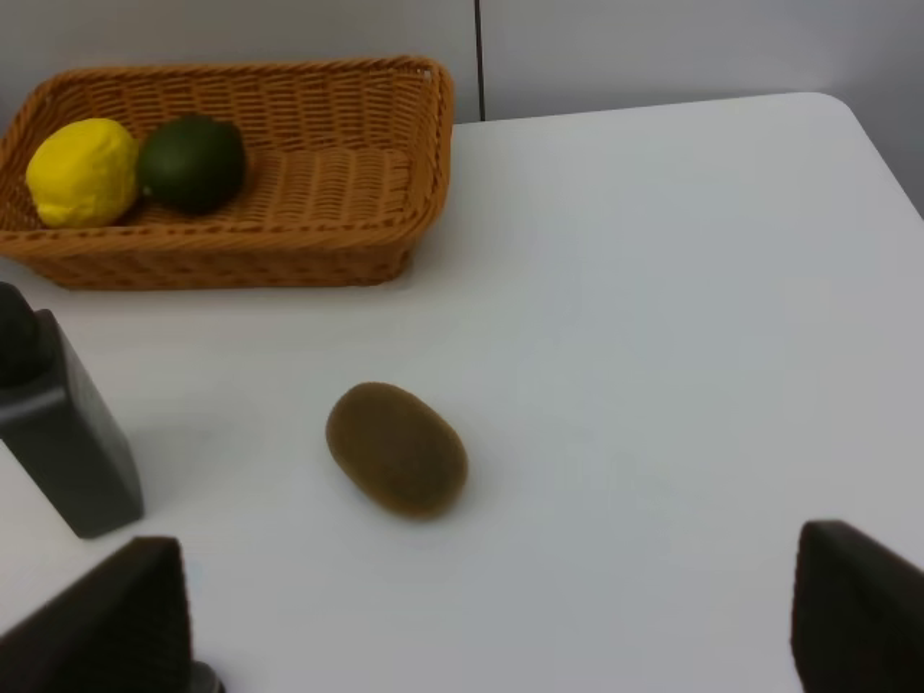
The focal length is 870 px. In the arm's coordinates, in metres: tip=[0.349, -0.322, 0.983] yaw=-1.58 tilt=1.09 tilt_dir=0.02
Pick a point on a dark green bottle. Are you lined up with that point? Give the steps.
Dark green bottle: at (58, 428)
Going straight down, the gripper lands: below the picture
Offset right in the picture ≈ -0.188 m
Offset up in the picture ≈ 0.168 m
Picture right, in the arm's axes = (cos(yaw), sin(yaw)) = (cos(-1.58), sin(-1.58)) = (-0.009, -1.000)
Picture up, in the arm's axes = (-sin(yaw), cos(yaw)) = (1.000, -0.009)
Move = offset right × picture right + offset up × picture up = -0.188 × (-0.009, -1.000) + 0.168 × (1.000, -0.009) = (0.170, 0.186) m
New position = tip + move = (0.349, -0.322) + (0.170, 0.186) = (0.519, -0.136) m
Distance to move = √(0.170² + 0.186²) = 0.252 m
Lined up (within 0.02 m)? 0.252 ≥ 0.02, so no
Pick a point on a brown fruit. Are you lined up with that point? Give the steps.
Brown fruit: at (397, 448)
Going straight down, the gripper lands: below the picture
Offset right in the picture ≈ -0.046 m
Offset up in the picture ≈ 0.186 m
Picture right, in the arm's axes = (cos(yaw), sin(yaw)) = (cos(-1.58), sin(-1.58)) = (-0.009, -1.000)
Picture up, in the arm's axes = (-sin(yaw), cos(yaw)) = (1.000, -0.009)
Move = offset right × picture right + offset up × picture up = -0.046 × (-0.009, -1.000) + 0.186 × (1.000, -0.009) = (0.186, 0.044) m
New position = tip + move = (0.349, -0.322) + (0.186, 0.044) = (0.535, -0.278) m
Distance to move = √(0.186² + 0.044²) = 0.191 m
Lined up (within 0.02 m)? 0.191 ≥ 0.02, so no
